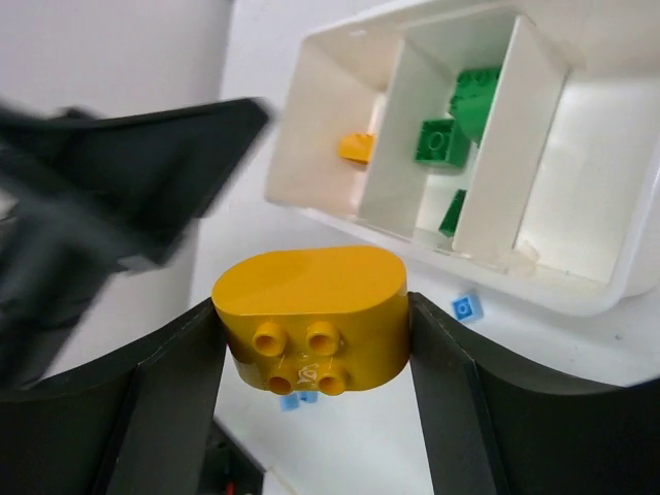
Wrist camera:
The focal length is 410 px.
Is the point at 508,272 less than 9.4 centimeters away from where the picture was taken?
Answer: No.
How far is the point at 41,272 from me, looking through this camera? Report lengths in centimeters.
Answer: 19.0 centimeters.
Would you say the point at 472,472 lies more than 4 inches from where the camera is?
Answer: No.
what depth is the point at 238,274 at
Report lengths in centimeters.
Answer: 13.9 centimeters.
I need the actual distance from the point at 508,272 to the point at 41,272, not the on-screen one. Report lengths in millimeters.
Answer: 218 millimeters.
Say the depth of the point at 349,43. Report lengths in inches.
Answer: 12.4 inches.
